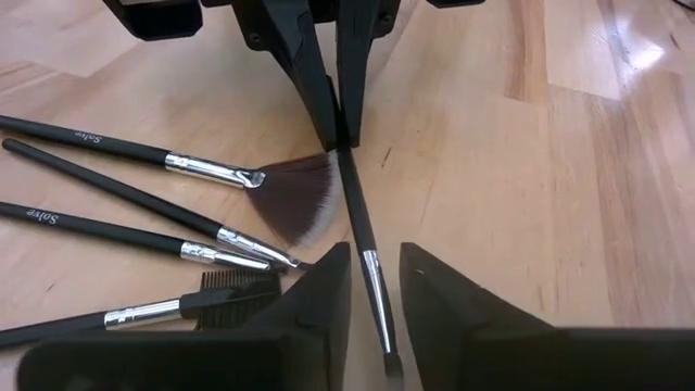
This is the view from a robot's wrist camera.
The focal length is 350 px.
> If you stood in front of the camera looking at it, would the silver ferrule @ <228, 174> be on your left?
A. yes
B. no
B.
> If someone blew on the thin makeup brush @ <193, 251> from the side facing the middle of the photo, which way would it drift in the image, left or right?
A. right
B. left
B.
